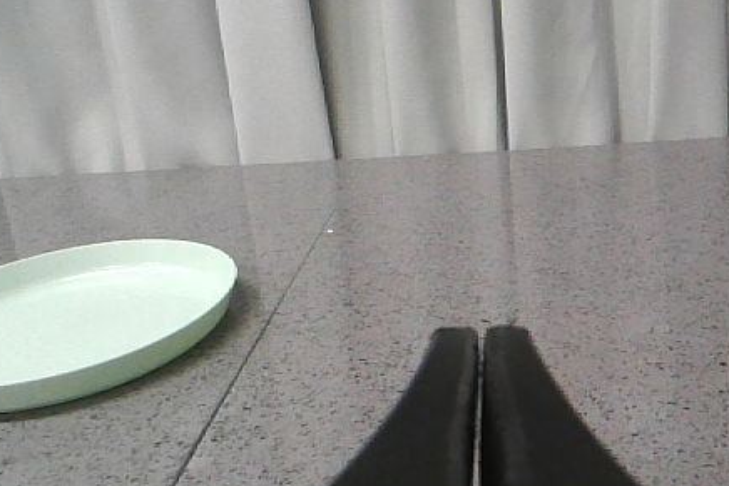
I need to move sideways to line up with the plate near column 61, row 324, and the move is 0.232 m to the left.
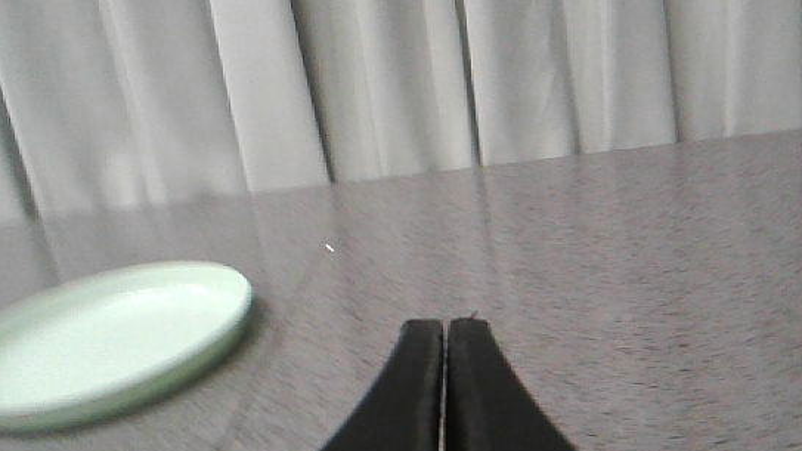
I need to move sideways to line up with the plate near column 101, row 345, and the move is 0.218 m to the left.
